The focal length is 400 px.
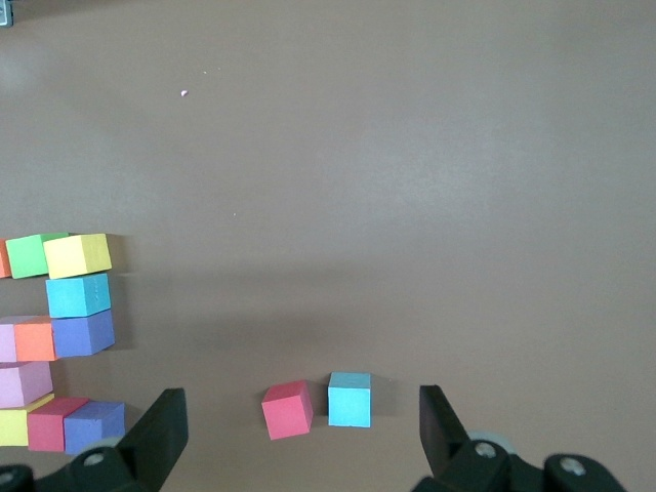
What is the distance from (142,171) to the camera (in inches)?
24.73

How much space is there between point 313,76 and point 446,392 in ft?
1.73

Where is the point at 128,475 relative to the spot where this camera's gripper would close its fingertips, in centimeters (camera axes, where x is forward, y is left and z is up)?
(-6.7, 3.9, 0.4)

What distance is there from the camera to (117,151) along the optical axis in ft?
2.06

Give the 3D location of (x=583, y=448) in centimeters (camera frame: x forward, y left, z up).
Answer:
(60.7, -39.1, -31.0)

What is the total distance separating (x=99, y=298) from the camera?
622 mm

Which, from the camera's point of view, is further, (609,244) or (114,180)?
(114,180)

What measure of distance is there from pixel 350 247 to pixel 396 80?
0.26m

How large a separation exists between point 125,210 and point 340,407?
1.499 feet

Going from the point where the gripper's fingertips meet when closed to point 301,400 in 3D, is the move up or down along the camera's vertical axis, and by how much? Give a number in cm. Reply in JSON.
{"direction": "down", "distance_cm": 16.5}

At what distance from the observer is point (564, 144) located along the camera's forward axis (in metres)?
0.57

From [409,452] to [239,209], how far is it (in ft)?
1.55

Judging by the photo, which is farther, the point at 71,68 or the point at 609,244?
the point at 71,68

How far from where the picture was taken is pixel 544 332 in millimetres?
597

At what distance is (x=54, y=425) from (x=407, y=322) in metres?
0.57

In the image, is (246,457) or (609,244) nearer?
(609,244)

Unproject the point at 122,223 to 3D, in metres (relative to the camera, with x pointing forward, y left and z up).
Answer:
(0.639, 0.337, 0.038)

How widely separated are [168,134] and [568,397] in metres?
0.74

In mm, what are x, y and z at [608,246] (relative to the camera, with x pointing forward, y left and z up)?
(578, -409, 2)

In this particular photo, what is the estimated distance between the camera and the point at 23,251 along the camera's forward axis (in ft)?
1.95

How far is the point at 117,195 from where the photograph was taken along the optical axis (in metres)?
0.64

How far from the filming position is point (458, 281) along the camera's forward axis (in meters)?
0.60

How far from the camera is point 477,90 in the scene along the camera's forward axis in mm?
576

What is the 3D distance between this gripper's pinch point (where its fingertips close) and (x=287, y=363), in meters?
0.49

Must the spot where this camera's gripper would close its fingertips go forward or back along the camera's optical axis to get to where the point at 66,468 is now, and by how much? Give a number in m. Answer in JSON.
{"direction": "back", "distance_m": 0.065}
